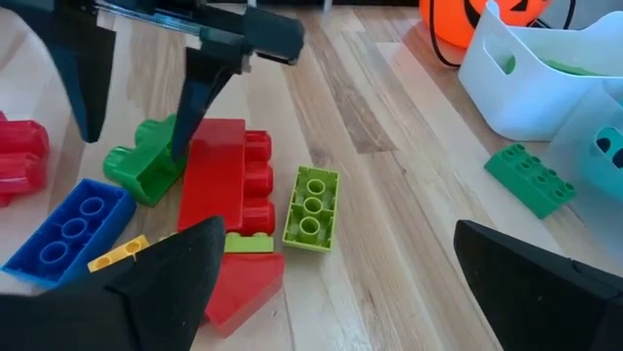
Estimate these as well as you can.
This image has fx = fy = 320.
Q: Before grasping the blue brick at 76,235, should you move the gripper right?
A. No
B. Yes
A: A.
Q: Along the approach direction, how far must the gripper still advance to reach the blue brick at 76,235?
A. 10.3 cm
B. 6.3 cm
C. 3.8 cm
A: B.
